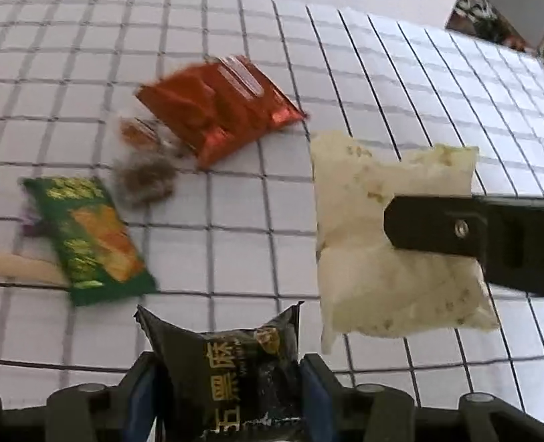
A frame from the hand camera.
If I drew a straight line from the black sachet seen at (229, 394) to the table seen at (370, 66), how long would it be? No need to be exact. Spell it out. four hundred fifteen millimetres
Tell me how far into the scene the table seen at (370, 66) sits, measured from the camera. No need to be exact. Spell it out. four hundred seventy-five millimetres
Please identify which of the black sachet seen at (229, 394) and the spot at (11, 221) is nearest the camera. the black sachet seen at (229, 394)
